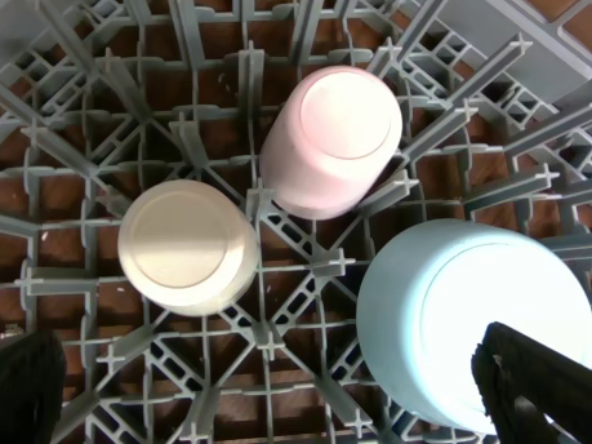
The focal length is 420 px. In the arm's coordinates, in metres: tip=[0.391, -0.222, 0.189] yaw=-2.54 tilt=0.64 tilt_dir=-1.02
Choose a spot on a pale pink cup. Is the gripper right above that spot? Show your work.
Pale pink cup: at (334, 136)
Spot straight below the gripper: (253, 322)
Offset right in the picture ~ 0.036 m
Offset up in the picture ~ 0.092 m
Picture right, in the arm's axes = (cos(yaw), sin(yaw)) = (cos(-2.54), sin(-2.54)) = (-0.824, -0.566)
Picture up, in the arm's axes = (-sin(yaw), cos(yaw)) = (0.566, -0.824)
Move = offset right * picture right + offset up * picture up = 0.036 * (-0.824, -0.566) + 0.092 * (0.566, -0.824) = (0.022, -0.096) m
New position = tip + move = (0.391, -0.222) + (0.022, -0.096) = (0.413, -0.318) m
Length of the move = sqrt(0.022**2 + (-0.096)**2) = 0.098 m
Lined up (within 0.02 m)? 0.098 >= 0.02, so no
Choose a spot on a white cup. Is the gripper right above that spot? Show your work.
White cup: at (187, 249)
Spot straight below the gripper: (253, 322)
Offset right in the picture ~ -0.031 m
Offset up in the picture ~ 0.036 m
Picture right, in the arm's axes = (cos(yaw), sin(yaw)) = (cos(-2.54), sin(-2.54)) = (-0.824, -0.566)
Picture up, in the arm's axes = (-sin(yaw), cos(yaw)) = (0.566, -0.824)
Move = offset right * picture right + offset up * picture up = -0.031 * (-0.824, -0.566) + 0.036 * (0.566, -0.824) = (0.046, -0.012) m
New position = tip + move = (0.391, -0.222) + (0.046, -0.012) = (0.437, -0.234) m
Length of the move = sqrt(0.046**2 + (-0.012)**2) = 0.048 m
Lined up (within 0.02 m)? 0.048 >= 0.02, so no
